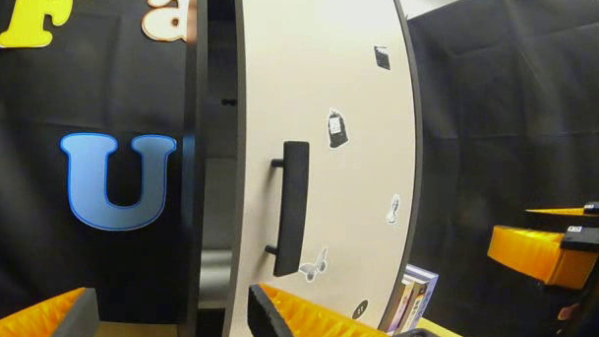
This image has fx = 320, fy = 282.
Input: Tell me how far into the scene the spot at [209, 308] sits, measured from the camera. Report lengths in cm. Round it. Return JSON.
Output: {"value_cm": 43}
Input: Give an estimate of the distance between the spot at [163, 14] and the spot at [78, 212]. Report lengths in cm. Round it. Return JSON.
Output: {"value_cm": 75}
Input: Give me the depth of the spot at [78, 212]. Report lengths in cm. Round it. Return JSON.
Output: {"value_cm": 69}
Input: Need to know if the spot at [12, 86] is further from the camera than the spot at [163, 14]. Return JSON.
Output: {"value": false}
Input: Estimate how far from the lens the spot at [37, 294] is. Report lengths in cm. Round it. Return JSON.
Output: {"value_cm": 63}
